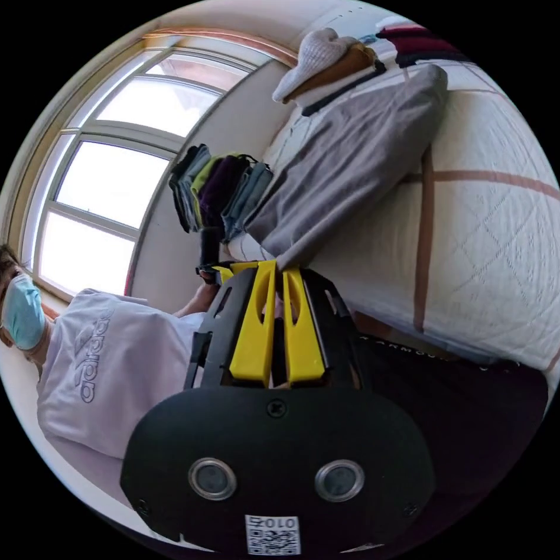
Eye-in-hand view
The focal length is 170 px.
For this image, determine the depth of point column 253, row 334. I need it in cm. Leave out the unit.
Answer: 7.2
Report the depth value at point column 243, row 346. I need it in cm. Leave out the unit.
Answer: 6.7
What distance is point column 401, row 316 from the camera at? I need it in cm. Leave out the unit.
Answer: 11.7
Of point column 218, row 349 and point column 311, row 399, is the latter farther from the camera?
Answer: no
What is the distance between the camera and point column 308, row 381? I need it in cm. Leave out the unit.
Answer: 5.8
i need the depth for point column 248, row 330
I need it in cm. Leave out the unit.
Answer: 7.4
